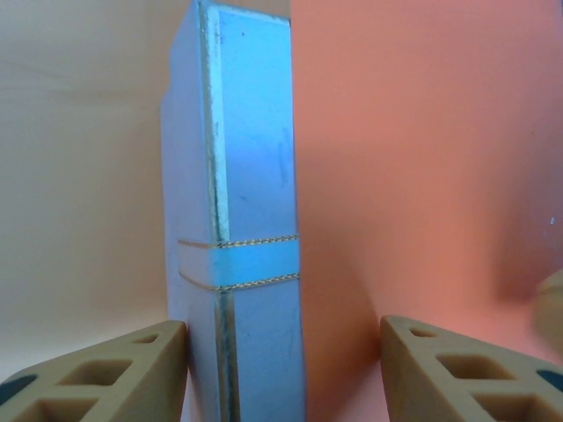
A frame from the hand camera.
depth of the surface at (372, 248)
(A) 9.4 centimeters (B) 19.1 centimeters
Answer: A
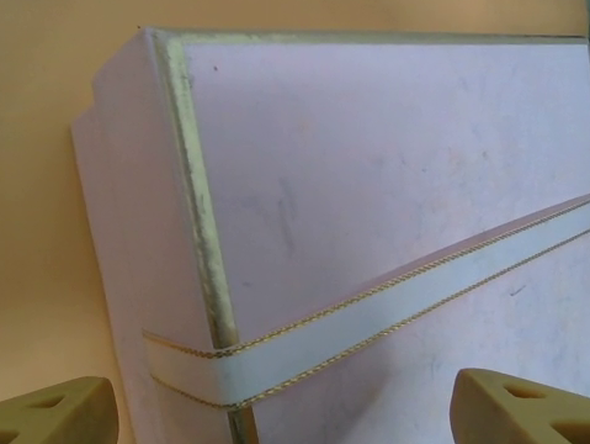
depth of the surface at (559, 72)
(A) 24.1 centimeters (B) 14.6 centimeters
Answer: B
